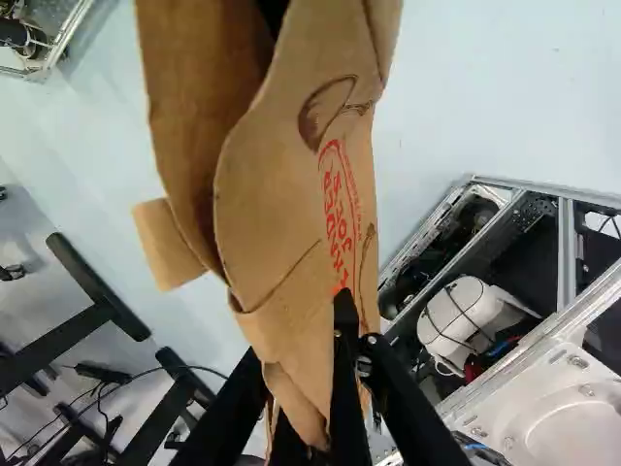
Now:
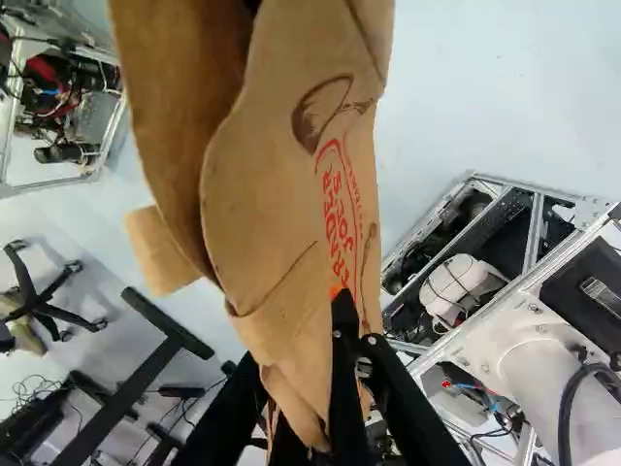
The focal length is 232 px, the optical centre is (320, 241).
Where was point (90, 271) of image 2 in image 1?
[16, 203]
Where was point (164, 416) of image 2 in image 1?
[77, 399]
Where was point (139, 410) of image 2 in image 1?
[48, 385]
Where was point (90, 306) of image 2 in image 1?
[7, 247]
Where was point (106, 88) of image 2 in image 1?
out of view
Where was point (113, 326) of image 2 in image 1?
[31, 278]
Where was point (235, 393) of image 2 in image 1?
on the gripper
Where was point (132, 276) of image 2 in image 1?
[64, 220]
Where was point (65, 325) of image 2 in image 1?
out of view
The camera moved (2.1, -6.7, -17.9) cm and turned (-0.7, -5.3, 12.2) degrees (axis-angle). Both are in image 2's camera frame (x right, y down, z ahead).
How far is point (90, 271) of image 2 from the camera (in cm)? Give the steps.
Match in image 1: (16, 203)
Lens distortion: too large to triangulate
Depth by eye ≈ 121.4 cm
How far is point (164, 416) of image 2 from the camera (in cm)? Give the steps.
Match in image 1: (77, 399)
Lens distortion: too large to triangulate
Depth by eye ≈ 162.1 cm
